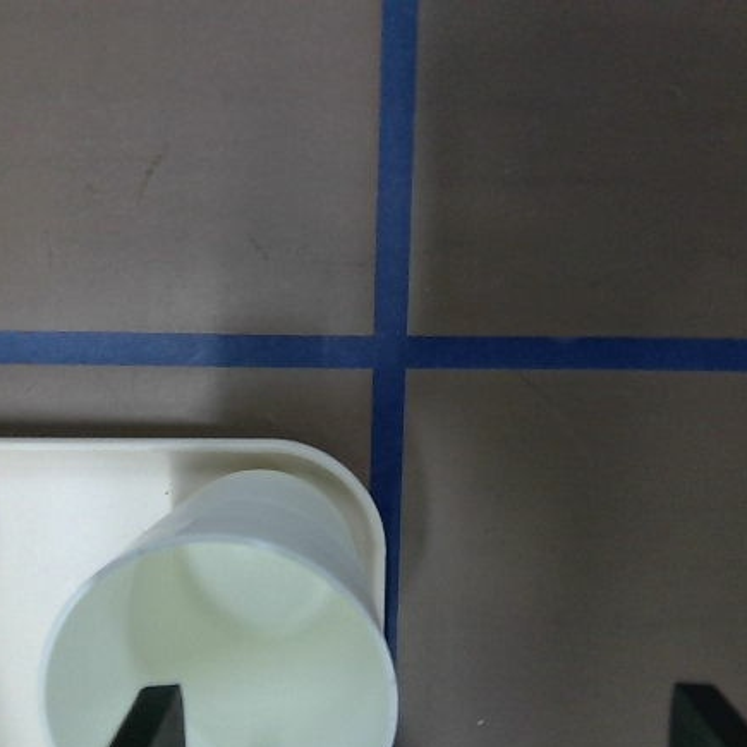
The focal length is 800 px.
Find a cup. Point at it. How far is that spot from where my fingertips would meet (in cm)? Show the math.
Where the fingertips would meet: pixel (433, 701), depth ≈ 16.0 cm
Cup: pixel (239, 600), depth ≈ 25.5 cm
Forward = object depth − fingertip depth = 25.5 − 16.0 = 9.5 cm
Right of the fingertips ≈ -5.5 cm
Down from the fingertips ≈ 0.2 cm
Straight-line distance = √(forward² + right² + down²) = √(9.5² + (-5.5)² + 0.2²) = 11.0 cm
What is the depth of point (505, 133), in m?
0.23
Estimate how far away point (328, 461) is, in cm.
23.8
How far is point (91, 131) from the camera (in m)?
0.22
